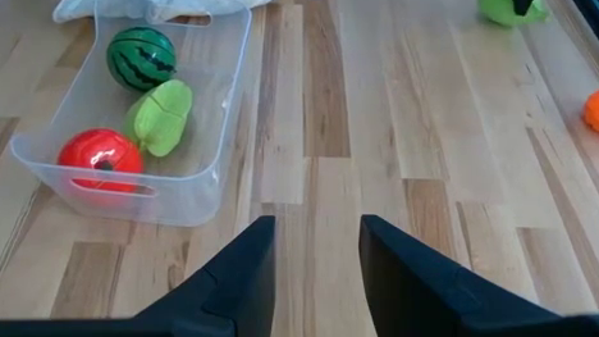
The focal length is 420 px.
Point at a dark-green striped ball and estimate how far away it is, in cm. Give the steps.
Pixel: (141, 57)
Edges: (110, 72), (170, 43)
Size in pixels = √((170 − 110)² + (72 − 43)²) = 67 px
Real size ≈ 5.9 cm
Depth = focal length × real size ÷ size in pixels = 420 × 5.9 ÷ 67 = 37.0 cm
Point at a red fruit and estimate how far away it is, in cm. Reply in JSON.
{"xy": [99, 149], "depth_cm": 30.0}
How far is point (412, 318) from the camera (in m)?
0.073
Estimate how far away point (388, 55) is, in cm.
46.0
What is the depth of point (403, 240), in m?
0.088
